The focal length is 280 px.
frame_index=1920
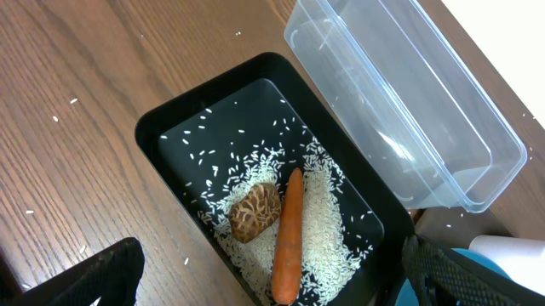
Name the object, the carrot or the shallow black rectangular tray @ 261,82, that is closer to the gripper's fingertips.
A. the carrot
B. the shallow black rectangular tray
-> A
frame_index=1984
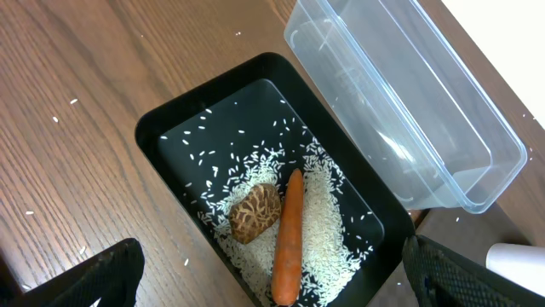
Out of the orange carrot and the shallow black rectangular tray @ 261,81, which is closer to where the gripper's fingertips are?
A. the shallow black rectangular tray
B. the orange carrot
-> B
